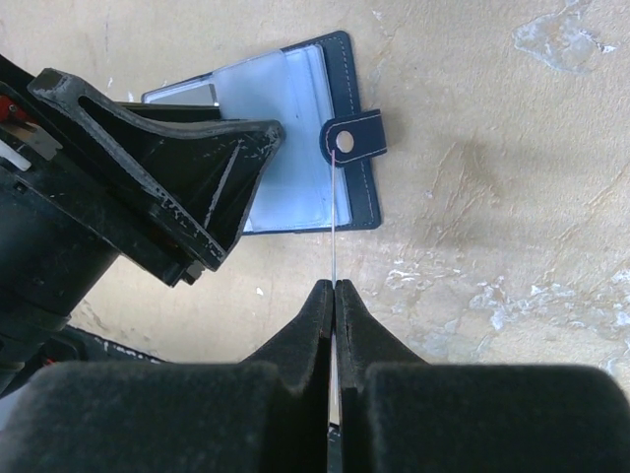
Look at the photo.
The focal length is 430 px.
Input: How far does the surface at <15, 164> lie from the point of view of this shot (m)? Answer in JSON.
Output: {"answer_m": 0.142}
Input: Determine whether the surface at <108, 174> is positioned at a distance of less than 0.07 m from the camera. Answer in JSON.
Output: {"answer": false}
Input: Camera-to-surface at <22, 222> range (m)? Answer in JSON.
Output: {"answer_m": 0.157}
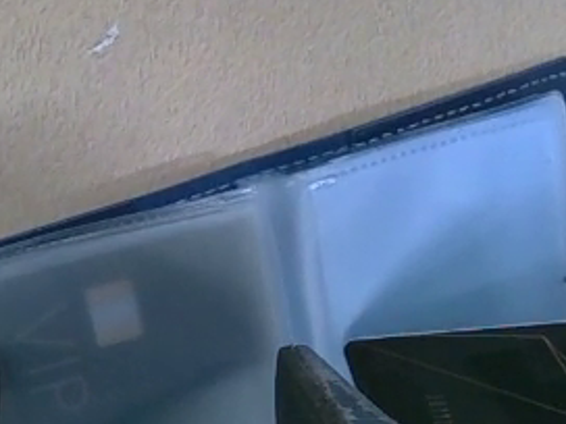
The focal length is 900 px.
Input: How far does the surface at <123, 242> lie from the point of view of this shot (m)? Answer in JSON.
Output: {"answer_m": 0.153}
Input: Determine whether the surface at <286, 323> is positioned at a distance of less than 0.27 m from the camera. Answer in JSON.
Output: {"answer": true}
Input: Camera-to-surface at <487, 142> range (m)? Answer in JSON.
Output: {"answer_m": 0.184}
